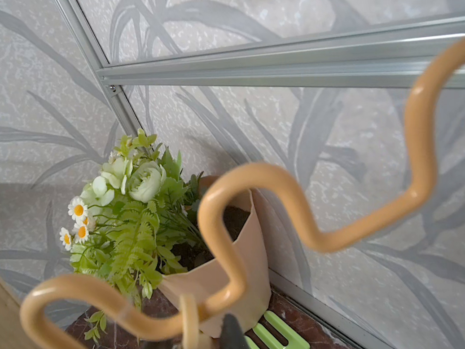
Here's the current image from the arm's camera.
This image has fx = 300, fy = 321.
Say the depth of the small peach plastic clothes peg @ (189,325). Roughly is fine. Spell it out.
seventy-nine millimetres
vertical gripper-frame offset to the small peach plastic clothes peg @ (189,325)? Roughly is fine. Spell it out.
up: fifteen millimetres
